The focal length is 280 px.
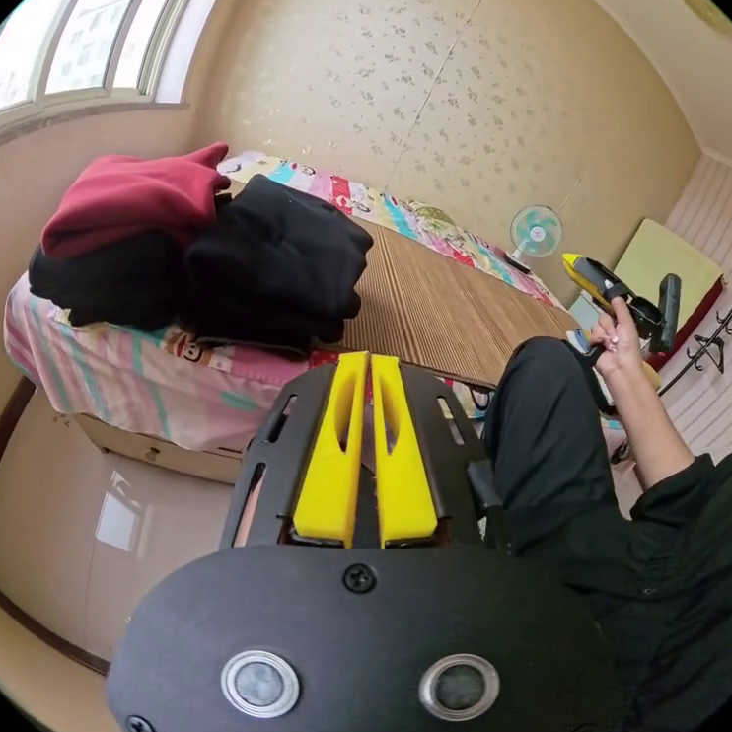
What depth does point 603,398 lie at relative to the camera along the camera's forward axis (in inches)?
30.03

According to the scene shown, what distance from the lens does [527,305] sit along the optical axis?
1183mm

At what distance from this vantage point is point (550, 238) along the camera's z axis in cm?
149.1

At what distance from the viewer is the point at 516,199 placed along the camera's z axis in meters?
1.615

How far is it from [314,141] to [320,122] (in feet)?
0.418

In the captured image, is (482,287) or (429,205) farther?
(429,205)

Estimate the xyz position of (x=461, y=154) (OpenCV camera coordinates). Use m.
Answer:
(0.611, -1.376, 1.430)

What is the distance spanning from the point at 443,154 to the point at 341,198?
84.7 cm

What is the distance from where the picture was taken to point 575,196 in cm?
152.7

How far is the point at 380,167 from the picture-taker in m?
1.513

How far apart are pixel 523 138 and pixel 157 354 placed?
223.4cm

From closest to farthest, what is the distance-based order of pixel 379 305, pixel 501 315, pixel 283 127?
1. pixel 379 305
2. pixel 501 315
3. pixel 283 127

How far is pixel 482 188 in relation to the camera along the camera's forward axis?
158.5cm

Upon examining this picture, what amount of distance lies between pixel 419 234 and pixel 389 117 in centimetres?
86.3

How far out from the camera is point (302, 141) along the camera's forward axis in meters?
1.371

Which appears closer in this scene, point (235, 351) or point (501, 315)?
point (235, 351)

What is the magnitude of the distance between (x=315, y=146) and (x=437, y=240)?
99.3cm

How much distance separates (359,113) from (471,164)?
0.790m

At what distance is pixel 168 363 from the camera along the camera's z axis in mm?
330

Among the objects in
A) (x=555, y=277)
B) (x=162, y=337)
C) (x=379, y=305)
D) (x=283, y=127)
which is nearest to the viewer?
(x=162, y=337)

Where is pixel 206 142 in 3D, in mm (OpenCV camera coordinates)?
(-1042, -1431, 1268)

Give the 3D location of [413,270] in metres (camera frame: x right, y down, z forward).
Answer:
(0.157, -0.315, 0.879)

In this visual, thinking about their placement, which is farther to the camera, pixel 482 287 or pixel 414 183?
pixel 414 183
